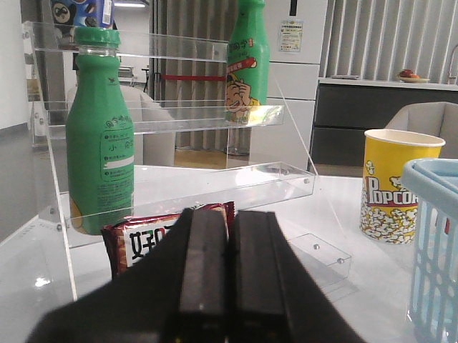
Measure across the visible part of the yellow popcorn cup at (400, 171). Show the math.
Actual size ~ 19.9 cm
Opposite edges: (392, 243), (405, 131)
Size in the image = sqrt((405 - 392)**2 + (243 - 131)**2) = 113 px
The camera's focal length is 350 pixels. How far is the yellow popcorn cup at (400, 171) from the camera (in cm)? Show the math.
Distance from the camera = focal length * actual size / size in the image = 350 * 19.9 / 113 = 61.6 cm
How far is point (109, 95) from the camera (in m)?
0.341
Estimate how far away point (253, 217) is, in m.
0.108
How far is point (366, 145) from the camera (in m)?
0.593
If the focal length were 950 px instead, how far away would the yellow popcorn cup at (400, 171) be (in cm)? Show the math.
Distance from the camera = focal length * actual size / size in the image = 950 * 19.9 / 113 = 167.3 cm
